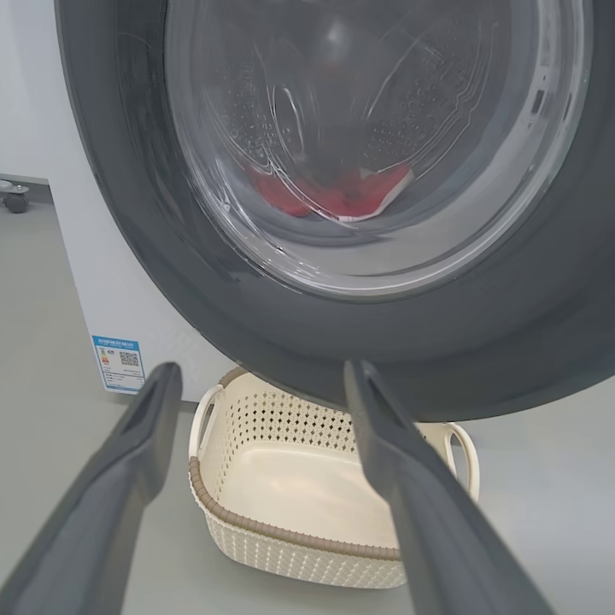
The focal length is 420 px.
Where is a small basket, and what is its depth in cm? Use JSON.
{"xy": [299, 518], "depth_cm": 48.0}
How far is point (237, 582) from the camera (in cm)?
43.2
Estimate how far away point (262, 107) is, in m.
0.378
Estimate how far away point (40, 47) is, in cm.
33.7
